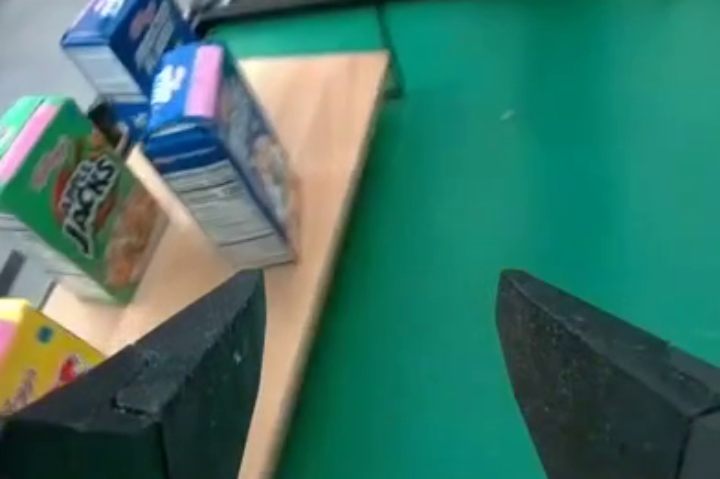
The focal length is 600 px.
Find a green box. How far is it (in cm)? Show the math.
Position in the image: (48, 186)
Edge pixels: (31, 253), (112, 146)
Size in pixels = √((112 − 31)² + (253 − 146)²) = 134 px
Real size ≈ 7.7 cm
Distance from the camera = focal length × real size / size in pixels = 600 × 7.7 / 134 = 34.5 cm
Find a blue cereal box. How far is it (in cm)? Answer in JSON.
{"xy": [215, 151], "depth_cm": 28.8}
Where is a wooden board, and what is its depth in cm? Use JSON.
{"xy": [316, 92], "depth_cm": 45.9}
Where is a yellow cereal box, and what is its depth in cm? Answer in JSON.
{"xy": [6, 356], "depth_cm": 23.3}
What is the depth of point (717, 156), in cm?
37.7
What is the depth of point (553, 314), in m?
0.084
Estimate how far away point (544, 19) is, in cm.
49.8
